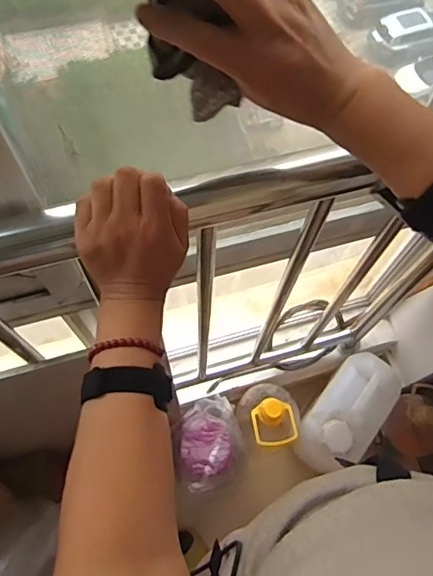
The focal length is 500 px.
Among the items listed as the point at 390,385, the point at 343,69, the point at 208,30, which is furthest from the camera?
the point at 390,385

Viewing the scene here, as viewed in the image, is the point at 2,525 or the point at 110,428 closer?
the point at 110,428

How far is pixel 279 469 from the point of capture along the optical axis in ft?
4.361

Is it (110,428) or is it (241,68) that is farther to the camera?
(110,428)

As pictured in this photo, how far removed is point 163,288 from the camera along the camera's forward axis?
43.0 cm

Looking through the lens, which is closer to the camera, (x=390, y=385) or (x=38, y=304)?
(x=38, y=304)

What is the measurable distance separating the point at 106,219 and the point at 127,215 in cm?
1.8

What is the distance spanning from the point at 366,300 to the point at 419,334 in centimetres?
15.2

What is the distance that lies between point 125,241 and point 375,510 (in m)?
0.292

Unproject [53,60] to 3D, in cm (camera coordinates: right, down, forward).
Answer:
(-11.9, -16.6, 35.4)

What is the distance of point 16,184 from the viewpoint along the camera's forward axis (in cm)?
41.3

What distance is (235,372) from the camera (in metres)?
1.161

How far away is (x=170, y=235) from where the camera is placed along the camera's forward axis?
0.408 m

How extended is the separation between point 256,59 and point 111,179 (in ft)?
0.504

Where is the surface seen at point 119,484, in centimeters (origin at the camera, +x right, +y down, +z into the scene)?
(-6.2, 12.6, 33.1)

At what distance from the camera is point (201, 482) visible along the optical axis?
3.497 feet

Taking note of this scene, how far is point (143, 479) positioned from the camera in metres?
0.339

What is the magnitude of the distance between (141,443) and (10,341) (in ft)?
1.141

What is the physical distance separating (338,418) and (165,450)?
2.628ft

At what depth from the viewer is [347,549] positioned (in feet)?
1.119

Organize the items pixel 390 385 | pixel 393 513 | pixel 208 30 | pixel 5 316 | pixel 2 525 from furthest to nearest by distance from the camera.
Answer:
pixel 390 385 → pixel 2 525 → pixel 5 316 → pixel 393 513 → pixel 208 30

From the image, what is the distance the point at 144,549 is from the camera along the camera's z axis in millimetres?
315

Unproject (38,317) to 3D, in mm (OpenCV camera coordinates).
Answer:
(-238, 39, 678)
